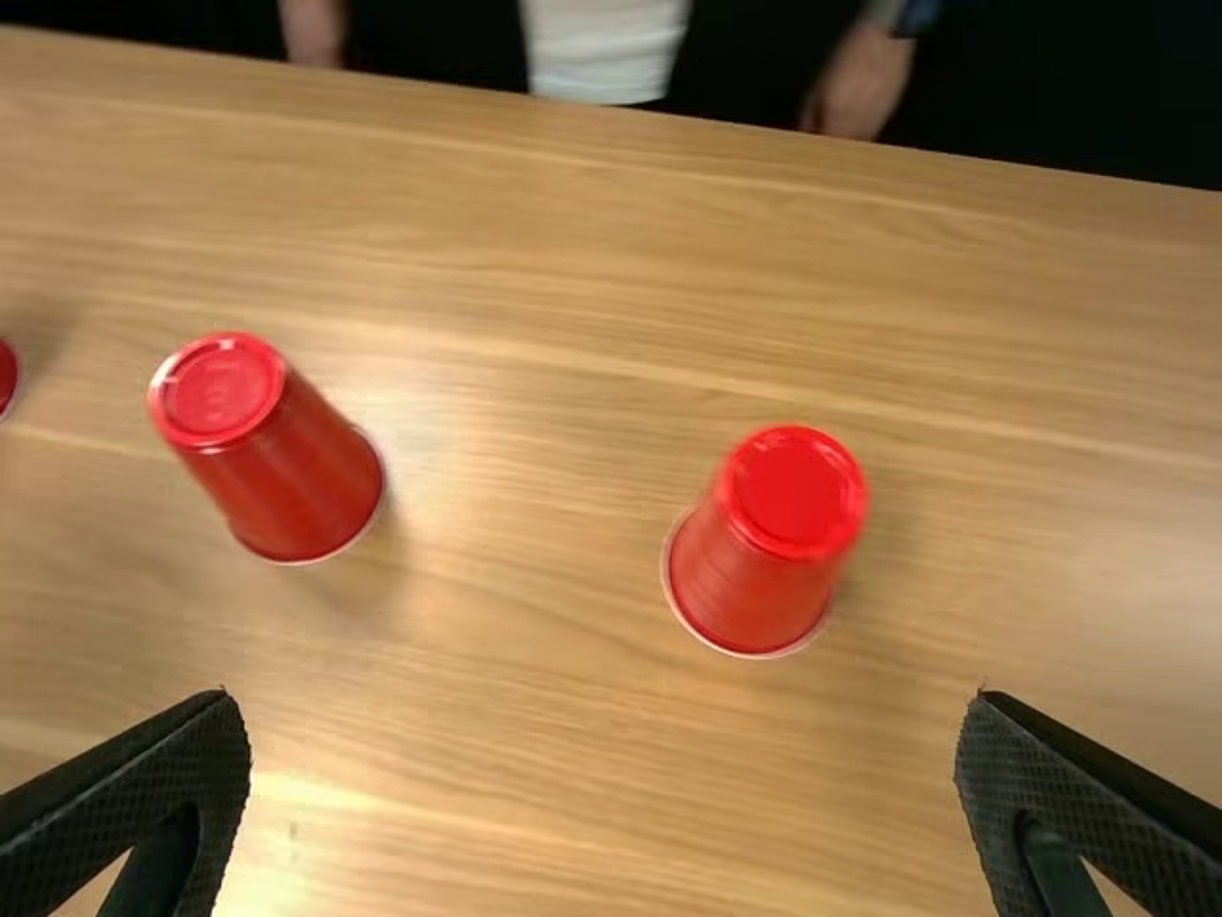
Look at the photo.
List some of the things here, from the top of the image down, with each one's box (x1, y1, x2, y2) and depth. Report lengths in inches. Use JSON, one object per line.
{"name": "red plastic cup", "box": [147, 332, 386, 564], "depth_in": 14.3}
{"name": "red plastic cup", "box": [663, 426, 867, 657], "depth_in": 12.6}

